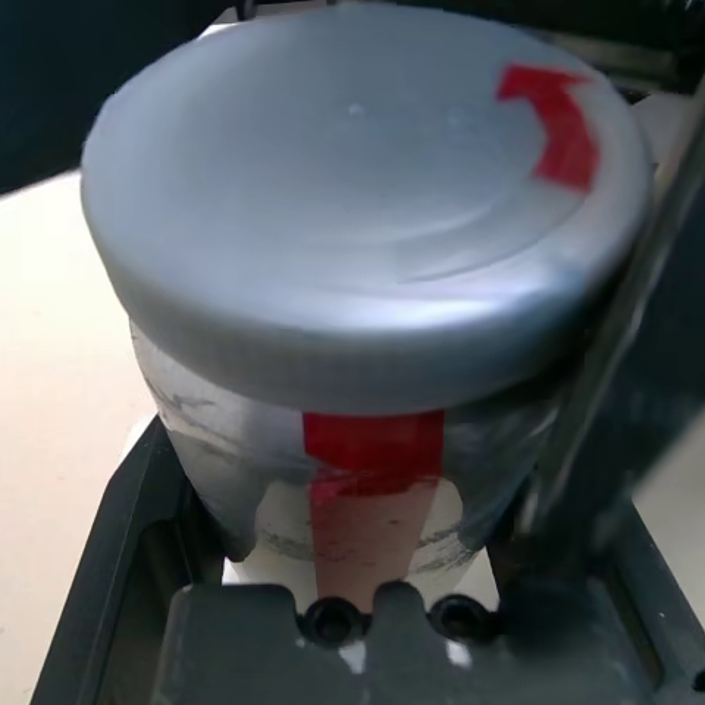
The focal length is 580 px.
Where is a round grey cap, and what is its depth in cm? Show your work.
Pixel: (359, 209)
Opposite edges: (84, 209), (645, 209)
Apparent size = 645 - 84 = 561 px
Physical size ≈ 5.5 cm
Distance = focal length * physical size / apparent size = 580 * 5.5 / 561 = 5.7 cm
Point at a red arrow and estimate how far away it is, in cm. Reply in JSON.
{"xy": [569, 162], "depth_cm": 5.8}
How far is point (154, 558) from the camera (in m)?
0.081
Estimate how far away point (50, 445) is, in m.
0.285
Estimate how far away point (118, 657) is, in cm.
6.8
